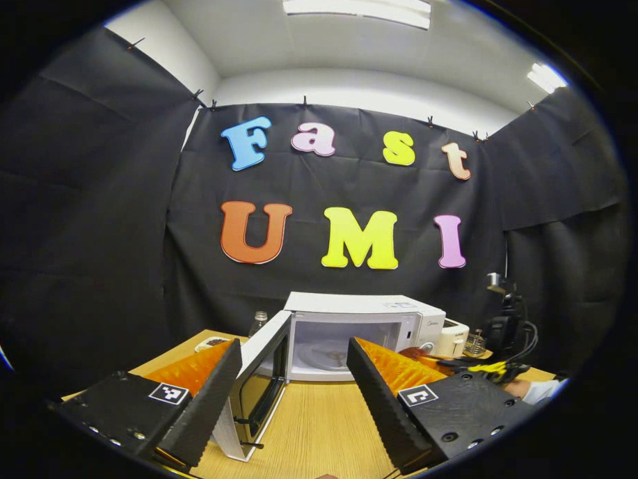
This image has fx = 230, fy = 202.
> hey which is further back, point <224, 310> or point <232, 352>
Comparing point <224, 310> with point <232, 352>, the object at greater depth is point <224, 310>.
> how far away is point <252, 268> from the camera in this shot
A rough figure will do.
The depth at point <252, 268> is 86 centimeters.
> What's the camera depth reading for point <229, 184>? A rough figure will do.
In this image, the depth of point <229, 184> is roughly 92 centimeters.
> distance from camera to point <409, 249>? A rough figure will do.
The depth at point <409, 249> is 95 centimeters.
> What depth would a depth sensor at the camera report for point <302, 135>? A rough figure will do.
The depth of point <302, 135> is 101 centimeters.
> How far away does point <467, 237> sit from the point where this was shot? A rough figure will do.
Seen from the camera, point <467, 237> lies at a depth of 96 centimeters.
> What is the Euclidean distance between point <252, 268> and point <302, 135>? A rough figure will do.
As the crow flies, point <252, 268> to point <302, 135> is 77 centimeters.
